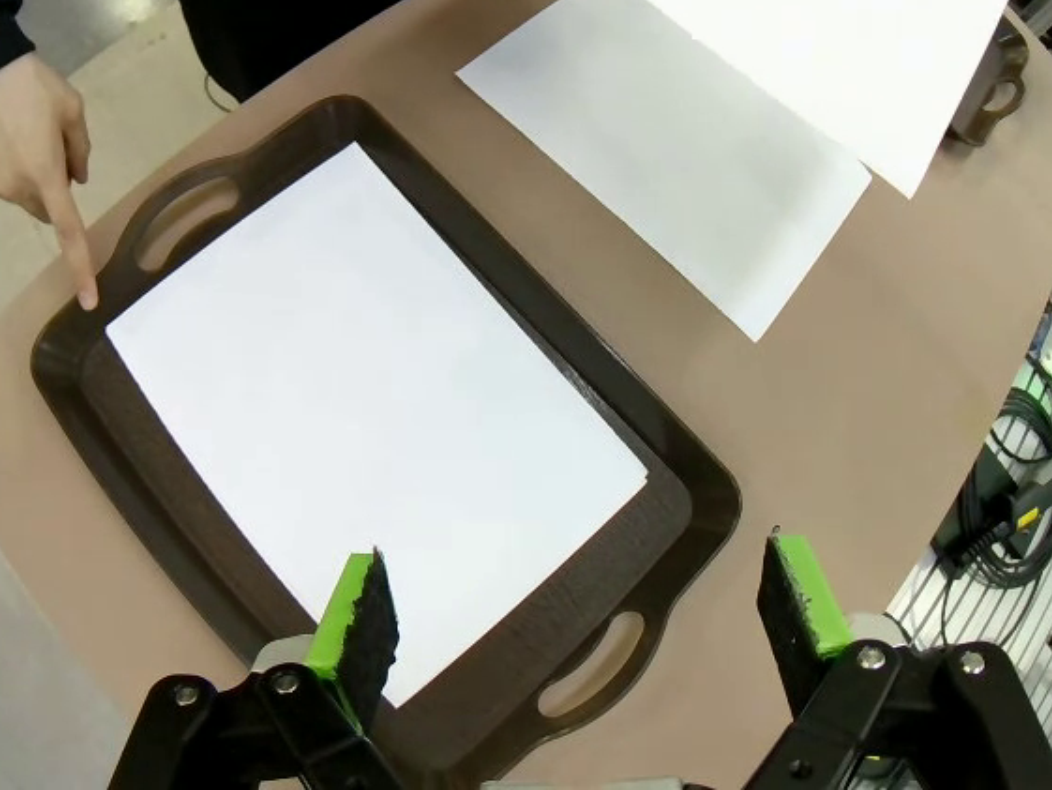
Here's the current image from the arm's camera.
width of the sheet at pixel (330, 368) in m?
0.213 m
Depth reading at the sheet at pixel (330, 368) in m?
0.402 m
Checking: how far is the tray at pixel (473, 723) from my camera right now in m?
0.373 m
